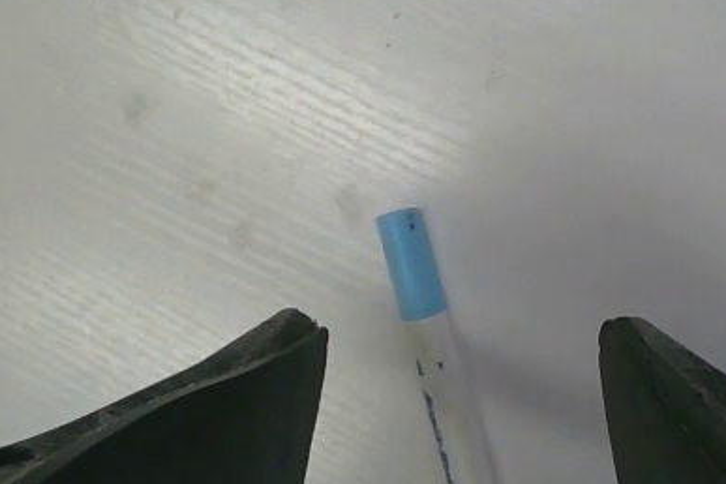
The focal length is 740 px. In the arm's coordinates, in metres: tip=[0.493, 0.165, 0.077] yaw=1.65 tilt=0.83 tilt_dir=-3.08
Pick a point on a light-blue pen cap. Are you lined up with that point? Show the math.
Light-blue pen cap: pixel (411, 263)
Spot straight below the gripper: (460, 294)
Offset right in the picture ≈ -0.013 m
Offset up in the picture ≈ 0.009 m
Picture right, in the arm's axes = (cos(yaw), sin(yaw)) = (cos(1.65), sin(1.65)) = (-0.079, 0.997)
Picture up, in the arm's axes = (-sin(yaw), cos(yaw)) = (-0.997, -0.079)
Move = offset right × picture right + offset up × picture up = -0.013 × (-0.079, 0.997) + 0.009 × (-0.997, -0.079) = (-0.008, -0.014) m
Target = tip + move = (0.493, 0.165) + (-0.008, -0.014) = (0.485, 0.151) m
Length of the move = √((-0.008)² + (-0.014)²) = 0.016 m
Lined up (within 0.02 m)? 0.016 < 0.02, so yes
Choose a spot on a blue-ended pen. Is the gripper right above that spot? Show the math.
Blue-ended pen: pixel (453, 417)
Spot straight below the gripper: (460, 294)
Offset right in the picture ≈ -0.003 m
Offset up in the picture ≈ -0.034 m
Picture right, in the arm's axes = (cos(yaw), sin(yaw)) = (cos(1.65), sin(1.65)) = (-0.079, 0.997)
Picture up, in the arm's axes = (-sin(yaw), cos(yaw)) = (-0.997, -0.079)
Move = offset right × picture right + offset up × picture up = -0.003 × (-0.079, 0.997) + (-0.034) × (-0.997, -0.079) = (0.034, 0.000) m
Target = tip + move = (0.493, 0.165) + (0.034, 0.000) = (0.527, 0.165) m
Length of the move = √(0.034² + 0.000²) = 0.034 m
Lined up (within 0.02 m)? 0.034 ≥ 0.02, so no
